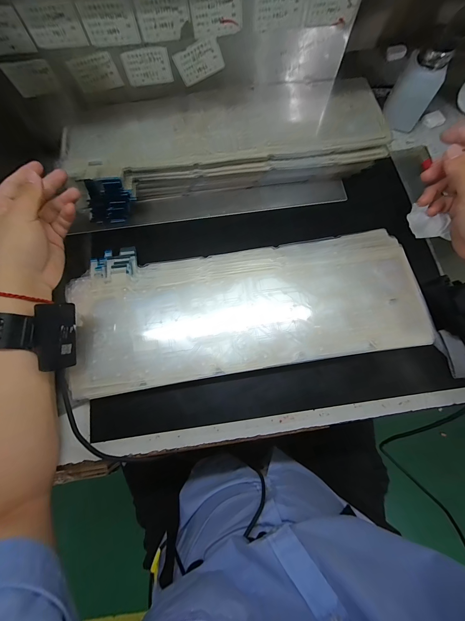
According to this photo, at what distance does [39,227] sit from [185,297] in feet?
0.573

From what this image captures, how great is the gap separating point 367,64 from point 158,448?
0.731 m

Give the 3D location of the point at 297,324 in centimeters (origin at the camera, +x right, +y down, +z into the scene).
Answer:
(8.0, 1.8, 30.9)

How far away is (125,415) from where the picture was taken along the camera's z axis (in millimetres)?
313

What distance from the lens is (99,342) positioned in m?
0.309

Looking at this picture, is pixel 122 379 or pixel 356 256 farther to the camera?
pixel 356 256

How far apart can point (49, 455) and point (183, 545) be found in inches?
9.91

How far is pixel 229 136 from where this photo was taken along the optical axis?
34.6 centimetres

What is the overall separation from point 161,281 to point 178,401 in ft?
0.503

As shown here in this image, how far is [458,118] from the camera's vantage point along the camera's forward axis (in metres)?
0.430

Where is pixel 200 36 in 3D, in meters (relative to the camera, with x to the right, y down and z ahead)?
(-0.040, -0.338, 0.313)

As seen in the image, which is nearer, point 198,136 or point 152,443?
point 152,443

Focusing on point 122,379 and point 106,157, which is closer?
point 122,379

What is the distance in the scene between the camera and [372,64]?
0.472 metres

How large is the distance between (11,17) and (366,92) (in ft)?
1.470

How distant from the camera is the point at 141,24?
0.974ft

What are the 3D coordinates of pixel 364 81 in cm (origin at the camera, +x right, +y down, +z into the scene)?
(19.6, -34.0, 37.6)

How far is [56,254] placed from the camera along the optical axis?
12.35 inches

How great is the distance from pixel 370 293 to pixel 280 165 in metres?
0.212

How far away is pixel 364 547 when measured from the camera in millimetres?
260

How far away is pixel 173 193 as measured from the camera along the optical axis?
0.386m
